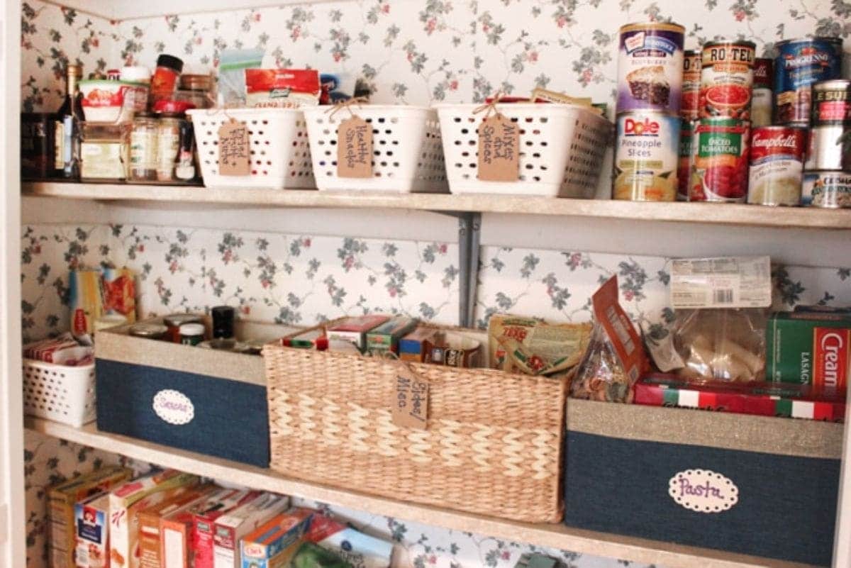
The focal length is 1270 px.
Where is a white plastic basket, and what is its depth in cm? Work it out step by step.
Pixel: (541, 149)
Edge pixels: (444, 145), (604, 152)
Span in the image = √((604 - 444)² + (152 - 145)²) = 160 px
Physical span ≈ 20.4 cm
Depth = focal length × physical span / span in the image = 1270 × 20.4 / 160 = 161.9 cm
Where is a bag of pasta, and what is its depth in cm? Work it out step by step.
Pixel: (610, 352)
Edge pixels: (605, 400), (616, 276)
Span in the image = √((616 - 605)² + (400 - 276)²) = 124 px
Physical span ≈ 16.0 cm
Depth = focal length × physical span / span in the image = 1270 × 16.0 / 124 = 163.9 cm
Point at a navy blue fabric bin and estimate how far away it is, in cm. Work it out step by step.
Pixel: (184, 396)
Edge pixels: (96, 371), (268, 418)
Span in the image = √((268 - 96)² + (418 - 371)²) = 178 px
Physical span ≈ 26.2 cm
Depth = focal length × physical span / span in the image = 1270 × 26.2 / 178 = 186.9 cm
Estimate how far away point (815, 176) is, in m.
1.521
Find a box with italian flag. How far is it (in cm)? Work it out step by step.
Pixel: (742, 397)
Edge pixels: (635, 388), (844, 405)
Span in the image = √((844 - 635)² + (405 - 388)²) = 210 px
Physical span ≈ 25.9 cm
Depth = focal length × physical span / span in the image = 1270 × 25.9 / 210 = 156.6 cm
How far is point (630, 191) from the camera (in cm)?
157.2
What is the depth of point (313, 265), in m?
2.092
